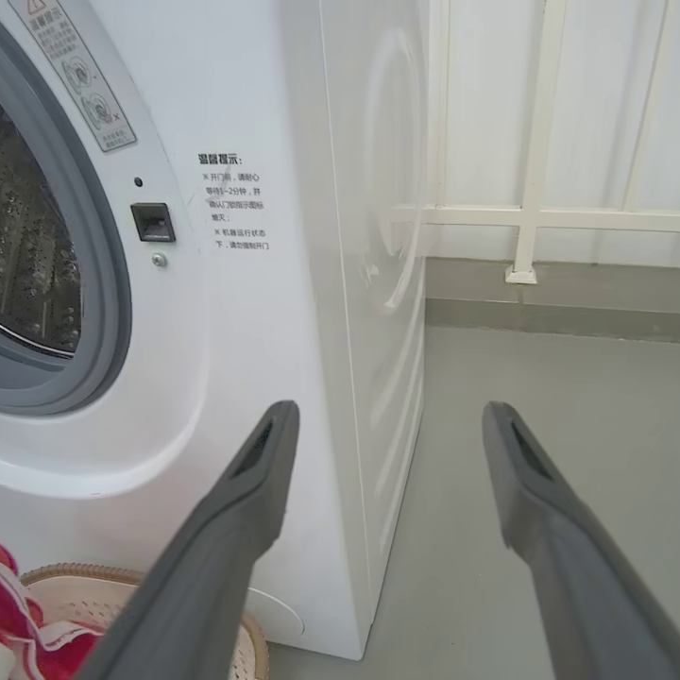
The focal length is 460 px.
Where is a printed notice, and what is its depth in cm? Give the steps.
Pixel: (235, 196)
Edge pixels: (227, 153), (244, 251)
Apparent span = √((244 - 227)² + (251 - 153)²) = 99 px
True span ≈ 4.6 cm
Distance from the camera = focal length × true span / apparent span = 460 × 4.6 / 99 = 21.4 cm
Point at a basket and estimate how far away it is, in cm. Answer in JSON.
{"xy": [79, 591], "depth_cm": 42.5}
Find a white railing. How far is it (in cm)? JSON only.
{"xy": [529, 218], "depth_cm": 94.9}
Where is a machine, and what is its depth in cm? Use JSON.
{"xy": [100, 185], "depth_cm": 25.8}
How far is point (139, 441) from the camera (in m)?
0.36
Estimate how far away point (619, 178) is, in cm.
96.2
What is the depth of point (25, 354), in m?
0.44
